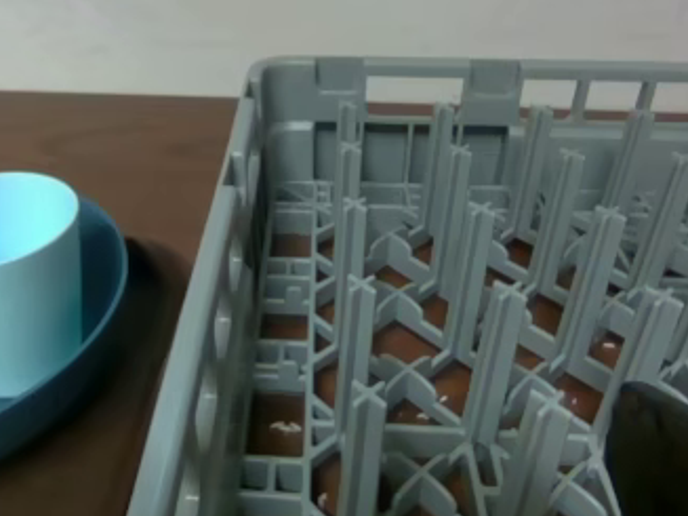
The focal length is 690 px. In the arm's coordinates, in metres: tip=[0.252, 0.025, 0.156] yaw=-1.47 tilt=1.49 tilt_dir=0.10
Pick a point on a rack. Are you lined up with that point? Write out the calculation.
Rack: at (541, 325)
Where the gripper would land if lowered vertically: below the picture
Error right in the picture ≈ 0.134 m
Error up in the picture ≈ 0.200 m
Picture right, in the arm's axes = (cos(yaw), sin(yaw)) = (cos(-1.47), sin(-1.47)) = (0.101, -0.995)
Picture up, in the arm's axes = (-sin(yaw), cos(yaw)) = (0.995, 0.101)
Move = error right * picture right + error up * picture up = 0.134 * (0.101, -0.995) + 0.200 * (0.995, 0.101) = (0.213, -0.113) m
Goal = tip + move = (0.252, 0.025) + (0.213, -0.113) = (0.465, -0.088) m
Length of the move = sqrt(0.213^2 + (-0.113)^2) = 0.241 m
Lined up (within 0.02 m)? 0.241 >= 0.02, so no
